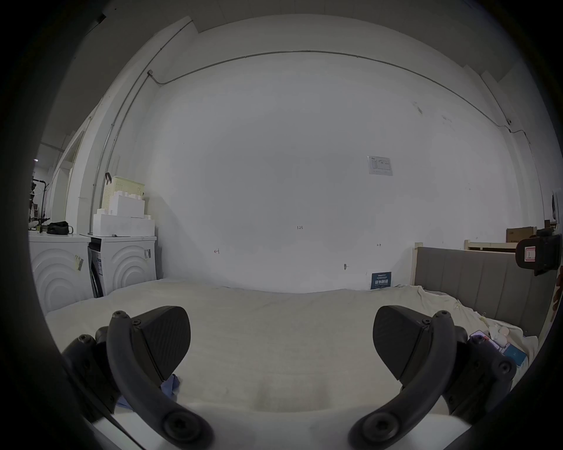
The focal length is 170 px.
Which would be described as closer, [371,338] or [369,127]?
[371,338]

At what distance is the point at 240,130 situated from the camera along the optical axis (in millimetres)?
1287

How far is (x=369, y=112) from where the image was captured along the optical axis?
1.172 metres

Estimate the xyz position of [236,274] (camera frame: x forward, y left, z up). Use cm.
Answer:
(121.2, 35.3, -37.6)

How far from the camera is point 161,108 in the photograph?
1.461 metres

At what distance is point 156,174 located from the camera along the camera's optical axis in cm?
136.9

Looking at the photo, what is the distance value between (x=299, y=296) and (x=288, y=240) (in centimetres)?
39.8

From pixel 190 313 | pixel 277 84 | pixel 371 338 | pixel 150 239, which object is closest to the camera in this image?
pixel 371 338

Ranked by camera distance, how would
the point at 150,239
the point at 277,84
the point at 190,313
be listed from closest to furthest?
the point at 190,313 → the point at 150,239 → the point at 277,84

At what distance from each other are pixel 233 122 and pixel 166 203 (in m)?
0.983

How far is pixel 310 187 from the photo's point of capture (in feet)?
3.929

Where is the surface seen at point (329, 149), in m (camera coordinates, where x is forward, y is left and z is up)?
(1.198, -0.376, 0.606)

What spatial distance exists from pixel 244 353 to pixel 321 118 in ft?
5.349

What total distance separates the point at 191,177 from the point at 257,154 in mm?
631

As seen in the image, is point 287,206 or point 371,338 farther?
point 287,206

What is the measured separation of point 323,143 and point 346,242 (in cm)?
79.7

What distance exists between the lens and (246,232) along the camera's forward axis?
4.021ft

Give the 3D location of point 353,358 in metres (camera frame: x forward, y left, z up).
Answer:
(0.389, -0.229, -0.428)

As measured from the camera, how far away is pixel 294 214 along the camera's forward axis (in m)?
1.197

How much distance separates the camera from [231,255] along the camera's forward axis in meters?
1.226

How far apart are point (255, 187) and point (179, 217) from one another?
2.434 ft

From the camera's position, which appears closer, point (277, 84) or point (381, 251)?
point (381, 251)

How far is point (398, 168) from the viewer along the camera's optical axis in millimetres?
1127
